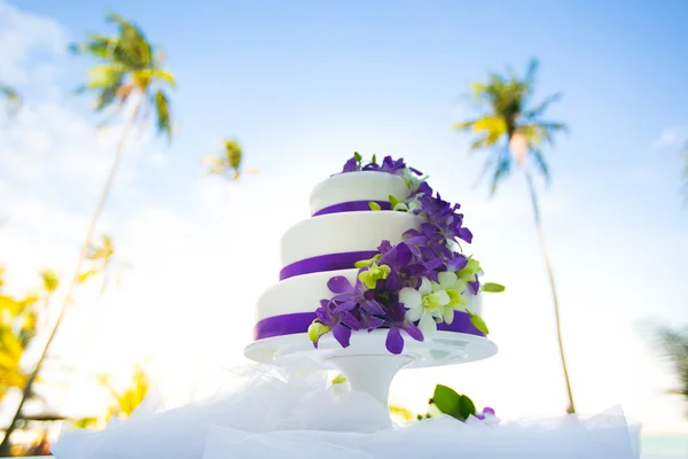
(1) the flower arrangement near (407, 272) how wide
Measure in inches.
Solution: ~7.9 inches.
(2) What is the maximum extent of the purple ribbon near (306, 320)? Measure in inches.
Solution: ~10.9 inches.
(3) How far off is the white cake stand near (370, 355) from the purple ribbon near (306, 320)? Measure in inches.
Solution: ~4.0 inches.
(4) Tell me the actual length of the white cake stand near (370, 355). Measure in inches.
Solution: ~12.6 inches.
